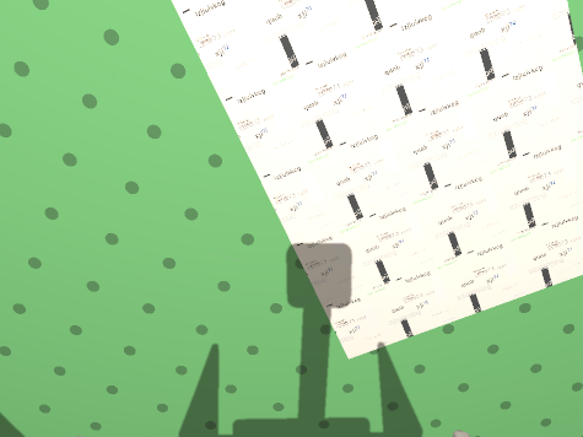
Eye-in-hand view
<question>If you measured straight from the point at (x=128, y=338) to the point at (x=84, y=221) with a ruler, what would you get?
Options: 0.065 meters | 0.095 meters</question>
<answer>0.095 meters</answer>
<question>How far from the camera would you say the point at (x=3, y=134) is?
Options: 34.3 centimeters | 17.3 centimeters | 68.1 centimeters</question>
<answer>34.3 centimeters</answer>
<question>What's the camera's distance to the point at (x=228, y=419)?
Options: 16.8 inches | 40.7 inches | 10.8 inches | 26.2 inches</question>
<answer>16.8 inches</answer>
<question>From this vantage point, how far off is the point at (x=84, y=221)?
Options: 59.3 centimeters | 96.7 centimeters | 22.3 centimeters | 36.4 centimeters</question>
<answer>36.4 centimeters</answer>
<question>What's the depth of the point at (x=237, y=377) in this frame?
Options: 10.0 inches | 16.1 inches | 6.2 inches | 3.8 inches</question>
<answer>16.1 inches</answer>
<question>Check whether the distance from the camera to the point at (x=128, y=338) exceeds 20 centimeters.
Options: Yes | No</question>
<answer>Yes</answer>
